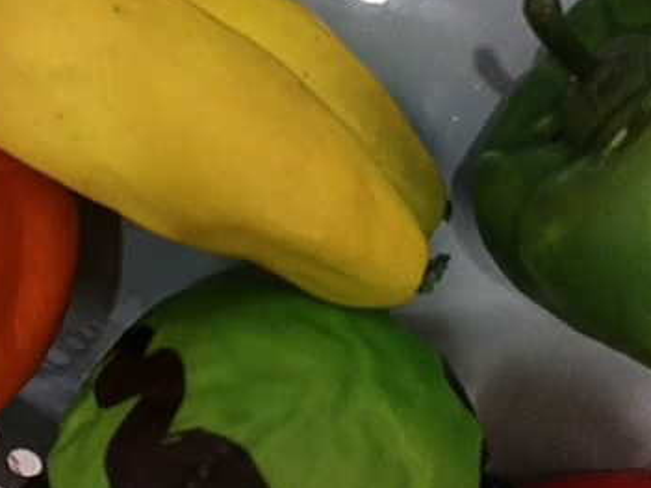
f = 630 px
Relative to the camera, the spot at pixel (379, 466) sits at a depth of 7.5 centimeters.
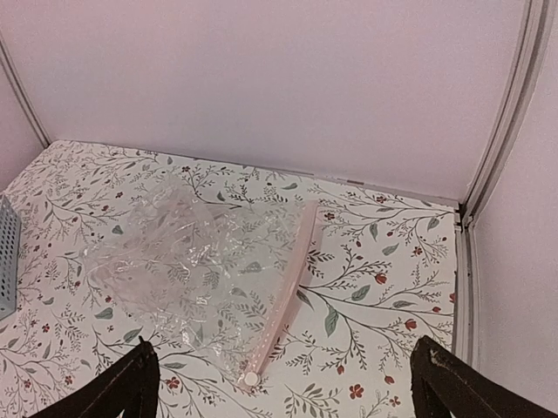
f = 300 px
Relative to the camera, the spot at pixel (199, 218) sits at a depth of 46.9 centimeters.
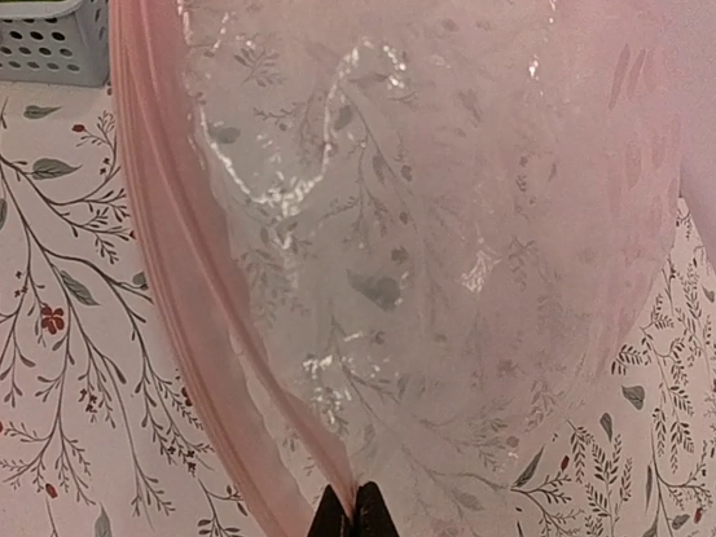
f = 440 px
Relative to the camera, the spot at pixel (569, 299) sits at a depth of 27.7 centimeters.
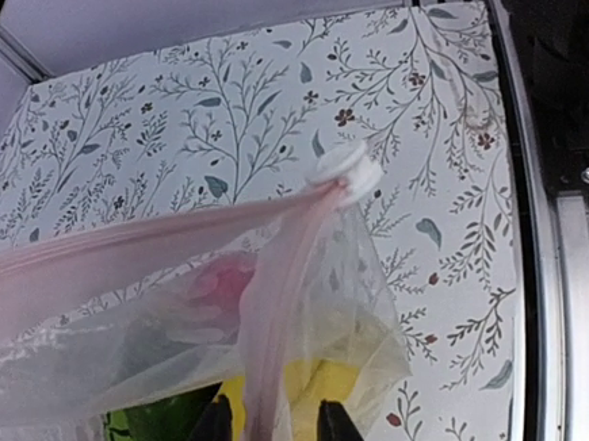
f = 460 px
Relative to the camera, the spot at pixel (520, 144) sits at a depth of 33.8 centimeters.
